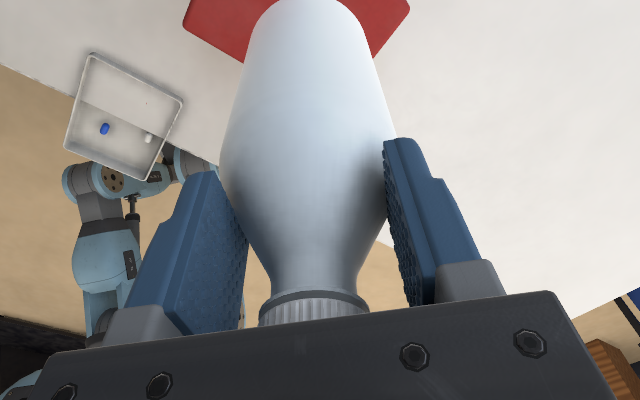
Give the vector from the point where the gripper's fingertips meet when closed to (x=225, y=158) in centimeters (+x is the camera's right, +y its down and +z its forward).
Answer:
(-3.0, -1.4, 0.2)

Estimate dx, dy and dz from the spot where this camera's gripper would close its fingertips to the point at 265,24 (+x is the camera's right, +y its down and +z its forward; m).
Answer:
(-0.024, -0.090, 0.060)

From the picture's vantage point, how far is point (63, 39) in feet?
1.579

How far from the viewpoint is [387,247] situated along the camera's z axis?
211.6 centimetres

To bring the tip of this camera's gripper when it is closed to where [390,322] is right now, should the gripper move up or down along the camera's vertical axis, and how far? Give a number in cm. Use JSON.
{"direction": "down", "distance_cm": 2.2}

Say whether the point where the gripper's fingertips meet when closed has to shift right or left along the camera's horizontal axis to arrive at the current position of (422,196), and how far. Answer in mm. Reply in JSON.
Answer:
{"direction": "right", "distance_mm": 30}

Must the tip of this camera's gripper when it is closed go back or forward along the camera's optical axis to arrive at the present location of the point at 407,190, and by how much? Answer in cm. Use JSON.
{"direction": "back", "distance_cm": 3.4}

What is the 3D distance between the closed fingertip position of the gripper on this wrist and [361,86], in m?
0.047

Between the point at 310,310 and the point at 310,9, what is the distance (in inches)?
6.15

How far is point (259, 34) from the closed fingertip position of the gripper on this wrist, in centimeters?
10.4

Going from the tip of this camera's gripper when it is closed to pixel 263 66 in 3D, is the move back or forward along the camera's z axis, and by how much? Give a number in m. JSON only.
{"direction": "forward", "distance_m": 0.020}

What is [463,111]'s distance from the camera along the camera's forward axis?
57.3cm

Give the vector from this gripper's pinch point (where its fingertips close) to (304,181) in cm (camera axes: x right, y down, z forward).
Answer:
(-0.1, -0.5, -1.8)

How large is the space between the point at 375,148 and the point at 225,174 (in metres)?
0.054

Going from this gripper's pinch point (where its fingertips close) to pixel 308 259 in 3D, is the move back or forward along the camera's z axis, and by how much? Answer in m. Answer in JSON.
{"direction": "back", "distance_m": 0.026}

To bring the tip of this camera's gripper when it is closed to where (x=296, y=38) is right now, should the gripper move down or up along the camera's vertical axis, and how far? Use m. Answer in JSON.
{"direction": "up", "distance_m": 0.069}

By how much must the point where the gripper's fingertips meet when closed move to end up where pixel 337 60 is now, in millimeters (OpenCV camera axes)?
(11, -55, 16)

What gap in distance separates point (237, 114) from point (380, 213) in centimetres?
6.4

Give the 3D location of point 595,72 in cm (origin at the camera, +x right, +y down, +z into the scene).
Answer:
(40.1, -18.6, 53.8)

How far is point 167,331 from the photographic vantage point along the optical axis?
0.084m
